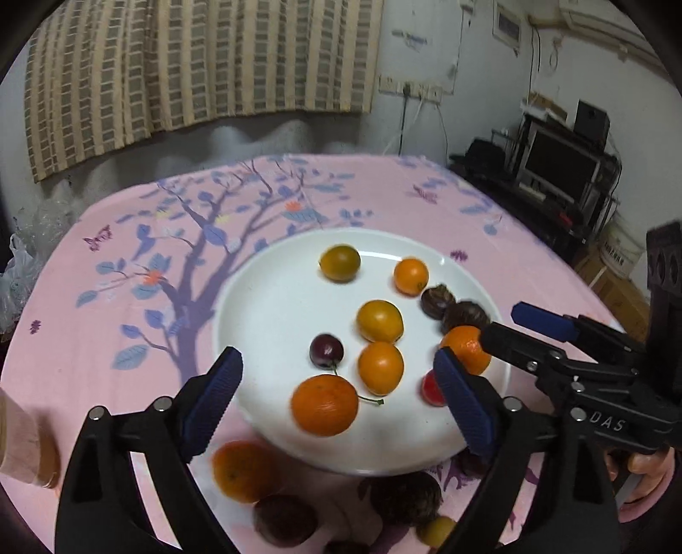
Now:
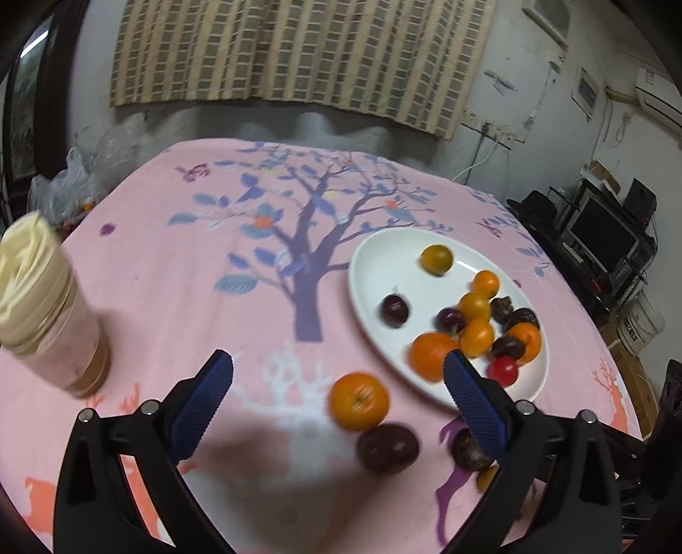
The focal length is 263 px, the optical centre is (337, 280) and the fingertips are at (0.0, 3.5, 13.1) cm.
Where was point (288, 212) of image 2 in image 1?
[177, 256]
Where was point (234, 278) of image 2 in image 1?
[127, 352]
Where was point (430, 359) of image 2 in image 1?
[315, 413]
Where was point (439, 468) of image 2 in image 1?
[364, 528]
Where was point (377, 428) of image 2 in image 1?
[265, 500]
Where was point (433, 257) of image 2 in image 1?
[332, 262]
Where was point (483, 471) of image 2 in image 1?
[424, 524]
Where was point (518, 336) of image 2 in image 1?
[454, 347]
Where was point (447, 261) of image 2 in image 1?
[351, 263]
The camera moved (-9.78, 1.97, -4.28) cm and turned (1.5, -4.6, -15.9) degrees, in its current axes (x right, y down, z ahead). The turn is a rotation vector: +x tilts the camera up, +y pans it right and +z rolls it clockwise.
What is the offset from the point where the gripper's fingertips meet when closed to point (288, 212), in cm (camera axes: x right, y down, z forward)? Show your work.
Same point in image 1: (177, 256)
Lens distortion: too large to triangulate
Depth by eye: about 34.8 cm
Right of the camera: about -6.6 cm
Down from the camera: about -9.4 cm
From the fingertips = (right, down, depth) - fingertips = (-6.6, -9.4, 34.8) - (0.0, 3.5, 13.1) = (-6.6, -12.9, 21.7) cm
Between the fingers? no
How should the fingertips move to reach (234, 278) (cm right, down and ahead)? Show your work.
Same point in image 1: (127, 352)
Lens distortion: too large to triangulate
Depth by eye: about 24.3 cm
Right of the camera: about -10.0 cm
Down from the camera: about -0.2 cm
From the fingertips = (right, down, depth) - fingertips = (-10.0, -0.2, 24.3) - (0.0, 3.5, 13.1) = (-10.0, -3.7, 11.2) cm
Between the fingers? no
